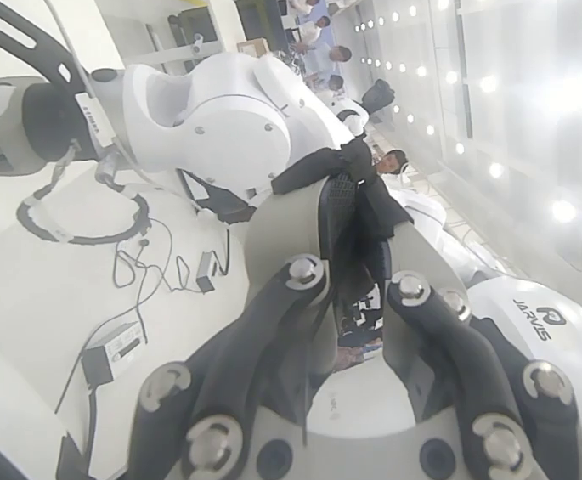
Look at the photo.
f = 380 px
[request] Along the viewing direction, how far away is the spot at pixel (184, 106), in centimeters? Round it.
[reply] 30 centimeters
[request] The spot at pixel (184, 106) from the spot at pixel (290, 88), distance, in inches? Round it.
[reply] 3 inches
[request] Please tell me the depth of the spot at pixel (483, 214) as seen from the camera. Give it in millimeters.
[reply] 6292 millimeters
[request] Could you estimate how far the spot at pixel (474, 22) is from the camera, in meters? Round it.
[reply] 5.23 meters
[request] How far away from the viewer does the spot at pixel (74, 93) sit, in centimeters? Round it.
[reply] 26 centimeters
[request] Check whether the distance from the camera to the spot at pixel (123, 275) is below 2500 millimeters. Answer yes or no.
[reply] yes
